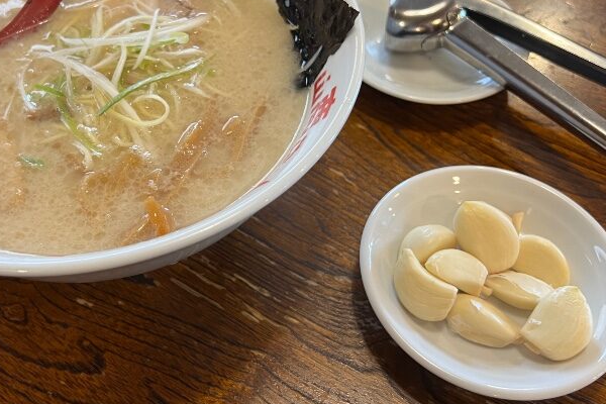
Estimate the distance between the camera and the peeled garlic clove at x=482, y=322. Answer in centimetres.
about 28.5 cm
If I'm looking through this camera, how far away is the small white saucer at x=537, y=220 in centimetres?
about 32.5 cm
what is distance between the small white saucer at x=537, y=220 and the shredded green onion at x=110, y=75
Answer in centimetres.
about 17.7 cm
Roughly how far is point x=389, y=214 from the peeled garlic clove at x=482, y=322 in the actual scene in centimetres?
about 5.6 cm
Tell me the distance from the viewpoint to the shredded green onion at x=110, y=75. Answer in centimetres.
about 36.0 cm
